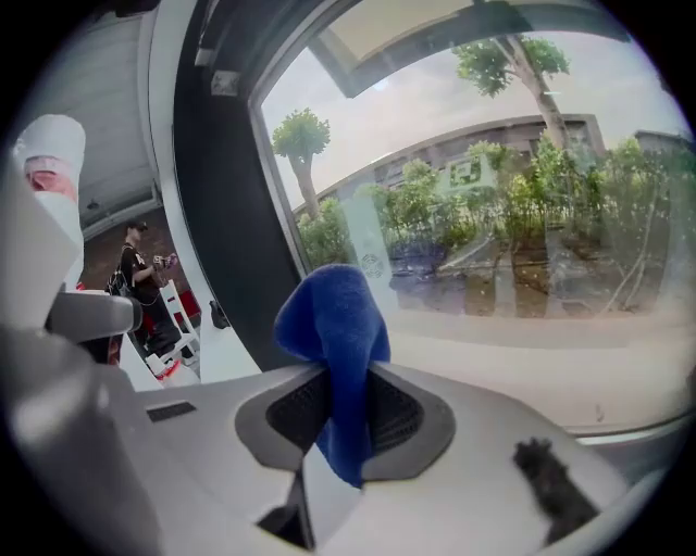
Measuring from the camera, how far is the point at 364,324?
0.312ft

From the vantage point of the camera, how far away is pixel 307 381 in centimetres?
7.3

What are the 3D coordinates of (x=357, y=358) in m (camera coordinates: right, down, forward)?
(0.004, 0.045, 0.087)

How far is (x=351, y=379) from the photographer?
8.4cm

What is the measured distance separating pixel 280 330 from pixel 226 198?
19.6 cm

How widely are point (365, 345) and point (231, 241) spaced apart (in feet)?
0.70

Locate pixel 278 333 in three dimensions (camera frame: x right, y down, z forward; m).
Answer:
(-0.050, 0.039, 0.106)

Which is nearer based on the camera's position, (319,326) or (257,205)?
(319,326)

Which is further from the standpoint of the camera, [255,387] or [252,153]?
[252,153]

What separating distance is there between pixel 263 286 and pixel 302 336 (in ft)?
0.50

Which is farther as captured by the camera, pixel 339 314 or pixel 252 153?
pixel 252 153

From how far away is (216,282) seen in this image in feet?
0.64

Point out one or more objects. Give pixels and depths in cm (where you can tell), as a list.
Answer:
- blue cloth (333, 327): 9.3 cm
- window glass (521, 218)

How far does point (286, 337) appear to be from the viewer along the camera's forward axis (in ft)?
0.34

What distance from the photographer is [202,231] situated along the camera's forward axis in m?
0.17

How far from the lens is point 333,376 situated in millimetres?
87

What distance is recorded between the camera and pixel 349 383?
0.276 ft

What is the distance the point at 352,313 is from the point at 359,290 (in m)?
0.01
